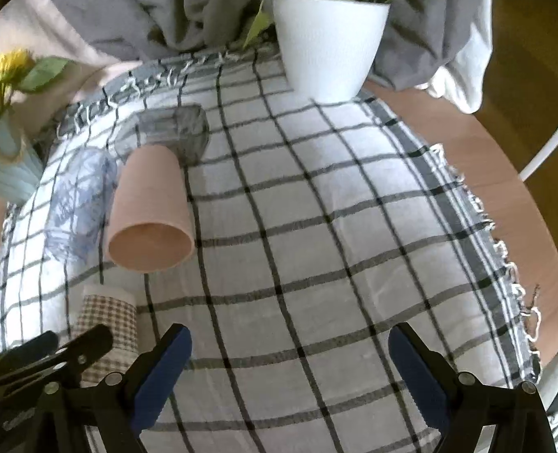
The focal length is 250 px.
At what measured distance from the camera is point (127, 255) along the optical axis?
0.187 metres

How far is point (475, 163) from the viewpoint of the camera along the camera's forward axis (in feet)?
0.876

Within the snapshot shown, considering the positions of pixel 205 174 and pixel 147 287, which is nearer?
pixel 147 287

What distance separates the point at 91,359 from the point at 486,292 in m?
0.329

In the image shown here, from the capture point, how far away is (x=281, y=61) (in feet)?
1.198

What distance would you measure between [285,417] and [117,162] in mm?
349

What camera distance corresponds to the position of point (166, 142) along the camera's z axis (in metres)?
0.227

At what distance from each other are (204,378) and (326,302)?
0.117 meters

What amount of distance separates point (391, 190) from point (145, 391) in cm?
25.4

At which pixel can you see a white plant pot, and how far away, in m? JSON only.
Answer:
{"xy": [329, 42], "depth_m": 0.226}

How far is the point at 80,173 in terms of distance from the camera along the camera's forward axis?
0.288 metres

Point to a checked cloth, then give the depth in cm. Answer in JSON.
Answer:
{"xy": [306, 260], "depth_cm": 20.9}

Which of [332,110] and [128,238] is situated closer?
[128,238]

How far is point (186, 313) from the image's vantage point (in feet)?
0.629

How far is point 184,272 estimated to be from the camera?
0.209 m

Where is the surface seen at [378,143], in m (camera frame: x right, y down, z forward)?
(0.115, -0.101, 0.270)

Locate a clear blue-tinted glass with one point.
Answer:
(80, 203)

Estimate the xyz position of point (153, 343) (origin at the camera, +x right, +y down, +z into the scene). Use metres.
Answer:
(-0.109, 0.097, 0.180)

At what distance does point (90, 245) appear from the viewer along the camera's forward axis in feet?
0.730

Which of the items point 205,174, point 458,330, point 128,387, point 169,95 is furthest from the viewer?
point 169,95
